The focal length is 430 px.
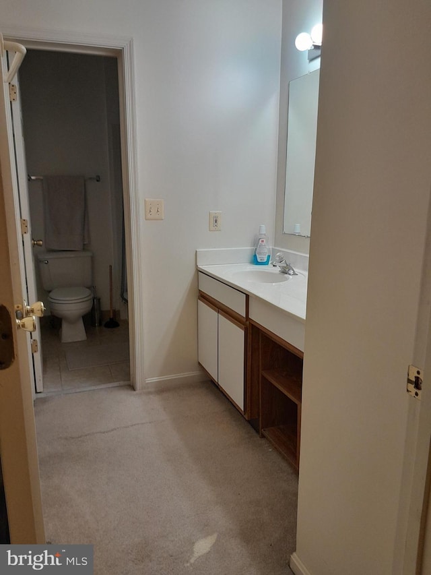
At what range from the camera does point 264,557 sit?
1.50m

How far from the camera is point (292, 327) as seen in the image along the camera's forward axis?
174 cm

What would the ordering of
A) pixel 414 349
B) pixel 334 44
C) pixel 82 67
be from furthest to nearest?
pixel 82 67 → pixel 334 44 → pixel 414 349

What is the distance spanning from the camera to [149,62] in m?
2.43

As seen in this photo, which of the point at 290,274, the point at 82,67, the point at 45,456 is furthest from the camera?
the point at 82,67

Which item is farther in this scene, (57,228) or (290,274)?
(57,228)

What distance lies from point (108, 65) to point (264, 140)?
80.9 inches

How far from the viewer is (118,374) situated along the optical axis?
3.05 m

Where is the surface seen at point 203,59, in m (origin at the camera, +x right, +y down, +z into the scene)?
(-0.07, -1.33, 2.53)

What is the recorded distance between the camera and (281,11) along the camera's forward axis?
2615 mm

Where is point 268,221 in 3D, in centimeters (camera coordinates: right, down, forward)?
(35, -44, 287)

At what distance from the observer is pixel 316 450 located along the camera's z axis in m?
1.28

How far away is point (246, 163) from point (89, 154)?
1967 mm

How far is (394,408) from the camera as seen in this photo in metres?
0.95

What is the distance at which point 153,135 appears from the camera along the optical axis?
251cm

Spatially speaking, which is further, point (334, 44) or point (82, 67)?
point (82, 67)

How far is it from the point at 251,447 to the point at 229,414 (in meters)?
0.34

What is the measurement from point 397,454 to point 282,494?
1.03 metres

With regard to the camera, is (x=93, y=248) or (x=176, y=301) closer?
(x=176, y=301)

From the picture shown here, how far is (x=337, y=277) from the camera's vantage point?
112 centimetres

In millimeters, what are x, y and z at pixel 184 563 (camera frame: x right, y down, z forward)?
(-104, 938, 1478)

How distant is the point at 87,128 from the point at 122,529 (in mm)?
3476

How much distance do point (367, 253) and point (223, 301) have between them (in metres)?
1.44
